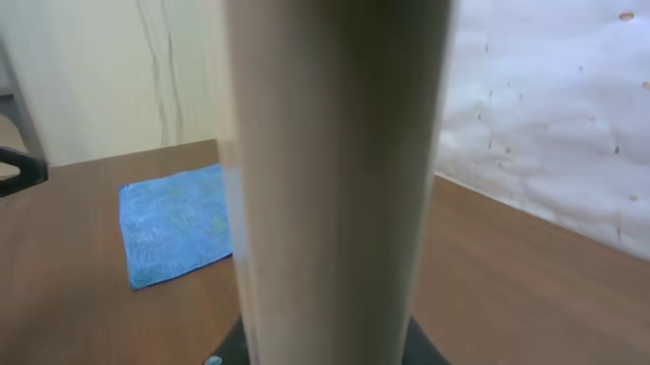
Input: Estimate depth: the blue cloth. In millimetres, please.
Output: 453
